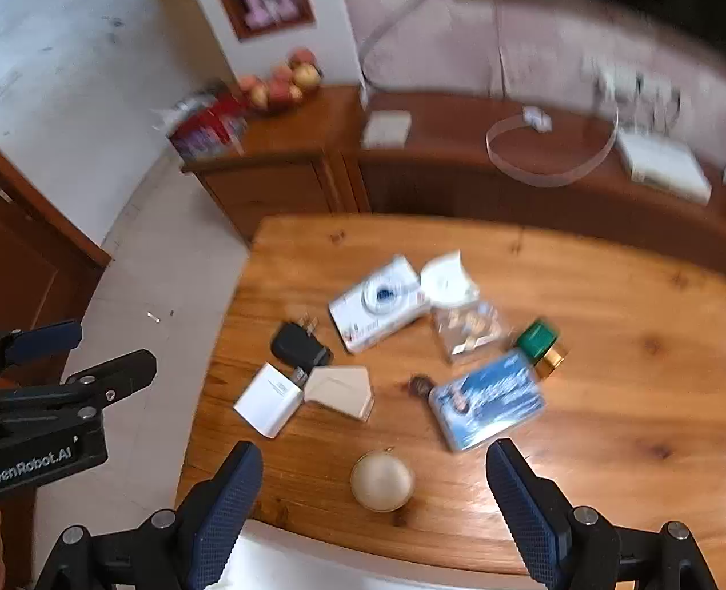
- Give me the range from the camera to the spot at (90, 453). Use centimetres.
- The spot at (90, 453) sits about 9.2 centimetres away.
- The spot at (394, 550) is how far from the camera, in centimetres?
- Approximately 23.6 centimetres.
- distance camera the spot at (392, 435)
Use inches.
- Depth: 11.3 inches.
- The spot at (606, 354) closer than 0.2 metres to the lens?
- Nope
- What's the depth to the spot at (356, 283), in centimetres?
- 37.3 centimetres, roughly.
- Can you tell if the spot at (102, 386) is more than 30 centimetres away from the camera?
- Nope
